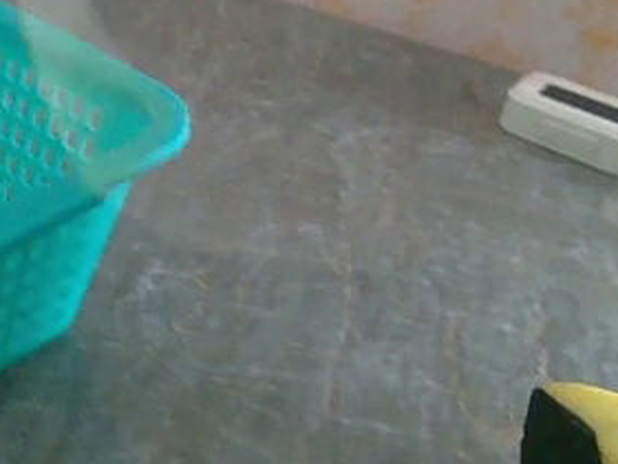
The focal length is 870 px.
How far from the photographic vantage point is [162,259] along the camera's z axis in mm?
411

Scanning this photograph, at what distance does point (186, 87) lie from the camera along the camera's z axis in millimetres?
551

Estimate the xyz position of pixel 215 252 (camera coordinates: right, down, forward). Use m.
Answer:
(-0.046, 0.010, 0.421)

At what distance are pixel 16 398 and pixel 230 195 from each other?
170 millimetres

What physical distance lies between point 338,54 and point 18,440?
15.53 inches

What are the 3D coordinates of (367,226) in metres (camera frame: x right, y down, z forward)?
(0.029, -0.004, 0.459)

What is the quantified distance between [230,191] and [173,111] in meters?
0.154

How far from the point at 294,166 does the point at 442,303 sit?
123 mm

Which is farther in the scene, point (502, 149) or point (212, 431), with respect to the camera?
point (502, 149)

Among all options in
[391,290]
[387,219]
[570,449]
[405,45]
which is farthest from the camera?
[405,45]

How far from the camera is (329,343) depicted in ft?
1.266

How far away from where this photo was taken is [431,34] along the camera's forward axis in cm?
72.3

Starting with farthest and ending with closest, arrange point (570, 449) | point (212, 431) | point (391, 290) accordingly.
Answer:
point (391, 290) → point (212, 431) → point (570, 449)

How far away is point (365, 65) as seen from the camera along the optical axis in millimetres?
620

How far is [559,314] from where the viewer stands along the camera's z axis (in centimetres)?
42.9

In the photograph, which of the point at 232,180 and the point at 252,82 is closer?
the point at 232,180

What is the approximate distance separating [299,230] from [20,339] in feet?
0.540

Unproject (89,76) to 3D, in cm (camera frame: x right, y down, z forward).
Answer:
(-8.7, -6.1, 33.3)

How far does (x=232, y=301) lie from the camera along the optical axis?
0.396m

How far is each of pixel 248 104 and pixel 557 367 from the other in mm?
246

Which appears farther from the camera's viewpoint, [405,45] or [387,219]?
[405,45]

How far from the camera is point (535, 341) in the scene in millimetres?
410

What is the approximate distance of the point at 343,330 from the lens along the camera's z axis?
0.394m
